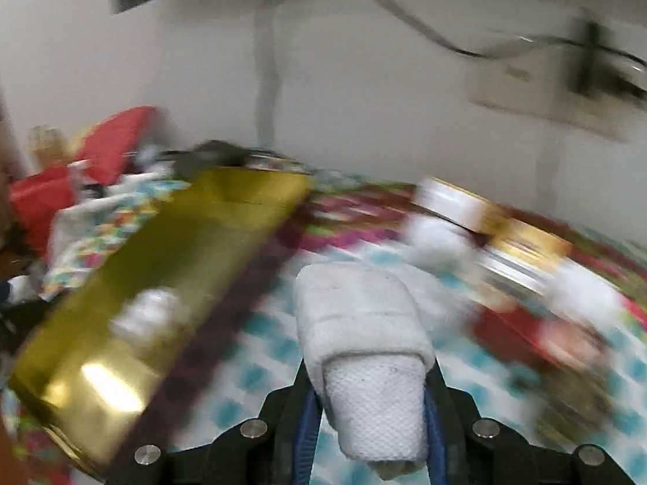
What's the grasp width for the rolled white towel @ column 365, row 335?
Roughly 1.5 inches.
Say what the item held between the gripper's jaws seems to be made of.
It seems to be made of soft woven or knitted fabric.
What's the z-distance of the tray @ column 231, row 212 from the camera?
Roughly 18.2 inches.
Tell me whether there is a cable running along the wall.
Yes, a dark cable runs along the upper part of the wall.
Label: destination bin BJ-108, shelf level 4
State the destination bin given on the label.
The destination bin is BJ-108.
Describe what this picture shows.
A gripper holds a folded white cloth item above a patterned surface, with a shiny gold tray on the left and blurry boxes and white bundles on the right, against a pale wall.
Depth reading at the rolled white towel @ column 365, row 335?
Roughly 4.2 inches.
